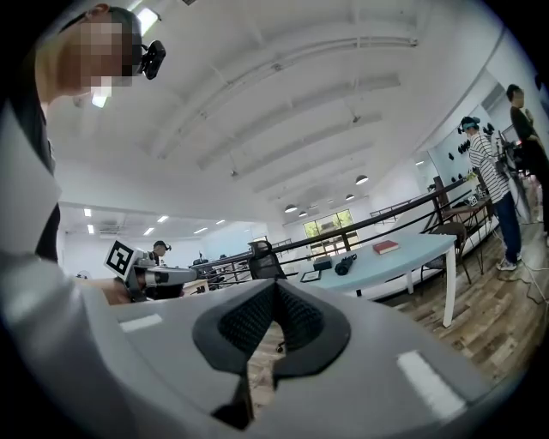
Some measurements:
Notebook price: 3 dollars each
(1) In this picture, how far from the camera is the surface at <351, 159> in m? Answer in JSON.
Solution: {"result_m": 4.98}
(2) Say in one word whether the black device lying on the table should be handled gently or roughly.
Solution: Gently
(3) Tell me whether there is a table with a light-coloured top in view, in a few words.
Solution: Yes, there is.
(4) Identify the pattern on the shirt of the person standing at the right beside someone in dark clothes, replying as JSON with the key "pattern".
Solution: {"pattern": "striped"}
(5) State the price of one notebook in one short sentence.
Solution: One notebook costs 3 dollars.
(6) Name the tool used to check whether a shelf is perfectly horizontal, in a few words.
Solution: A spirit level
